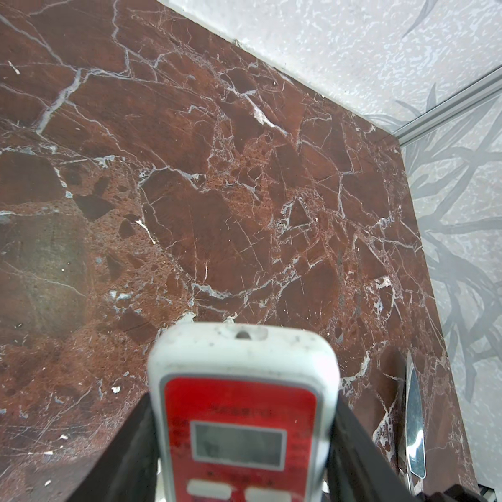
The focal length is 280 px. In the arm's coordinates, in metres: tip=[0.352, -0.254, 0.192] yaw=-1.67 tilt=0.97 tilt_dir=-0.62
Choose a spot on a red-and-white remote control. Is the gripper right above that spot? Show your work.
Red-and-white remote control: at (244, 384)
Where the gripper would land: (244, 413)
Offset right in the image ≈ -0.014 m
Offset up in the image ≈ 0.011 m
Image right, in the arm's axes = (cos(yaw), sin(yaw)) = (cos(-1.67), sin(-1.67)) = (-0.099, -0.995)
Image up, in the arm's axes = (-sin(yaw), cos(yaw)) = (0.995, -0.099)
Move = offset right × image right + offset up × image up = -0.014 × (-0.099, -0.995) + 0.011 × (0.995, -0.099) = (0.012, 0.013) m
Goal = tip + move = (0.352, -0.254) + (0.012, 0.013) = (0.364, -0.241) m
Length of the move = √(0.012² + 0.013²) = 0.018 m
Lined up (within 0.02 m)? 0.018 < 0.02, so yes
